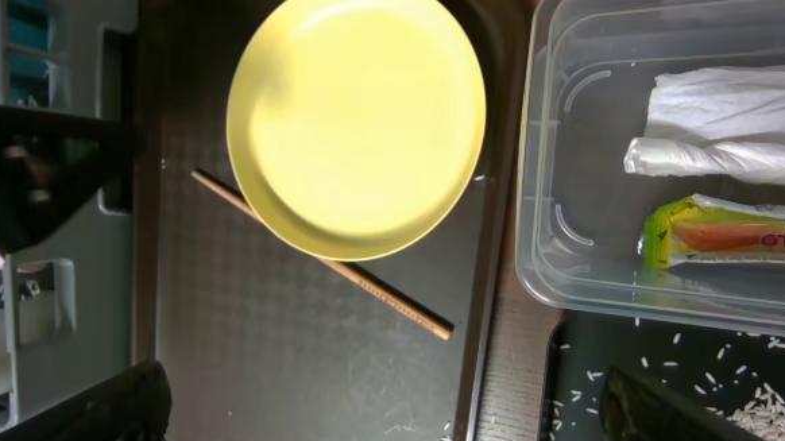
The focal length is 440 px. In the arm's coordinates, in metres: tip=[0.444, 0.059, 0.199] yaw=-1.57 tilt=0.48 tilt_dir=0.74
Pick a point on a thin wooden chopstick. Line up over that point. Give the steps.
Thin wooden chopstick: at (393, 301)
Going straight down, the gripper lands at: (483, 271)
Error right in the image ~ -0.061 m
Error up in the image ~ -0.025 m
Image right, in the arm's axes = (cos(yaw), sin(yaw)) = (cos(-1.57), sin(-1.57)) = (0.001, -1.000)
Image up, in the arm's axes = (-sin(yaw), cos(yaw)) = (1.000, 0.001)
Move = error right * image right + error up * image up = -0.061 * (0.001, -1.000) + (-0.025) * (1.000, 0.001) = (-0.025, 0.061) m
New position = tip + move = (0.444, 0.059) + (-0.025, 0.061) = (0.419, 0.120) m
Distance to move = sqrt((-0.025)**2 + 0.061**2) = 0.066 m
Lined up to begin with (within 0.02 m)? 0.066 >= 0.02, so no
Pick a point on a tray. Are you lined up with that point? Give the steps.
Tray: at (343, 409)
Going straight down, the gripper lands at: (483, 271)
Error right in the image ~ -0.101 m
Error up in the image ~ -0.112 m
Image right, in the arm's axes = (cos(yaw), sin(yaw)) = (cos(-1.57), sin(-1.57)) = (0.001, -1.000)
Image up, in the arm's axes = (-sin(yaw), cos(yaw)) = (1.000, 0.001)
Move = error right * image right + error up * image up = -0.101 * (0.001, -1.000) + (-0.112) * (1.000, 0.001) = (-0.112, 0.101) m
New position = tip + move = (0.444, 0.059) + (-0.112, 0.101) = (0.332, 0.160) m
Distance to move = sqrt((-0.112)**2 + 0.101**2) = 0.151 m
Lined up (within 0.02 m)? 0.151 >= 0.02, so no
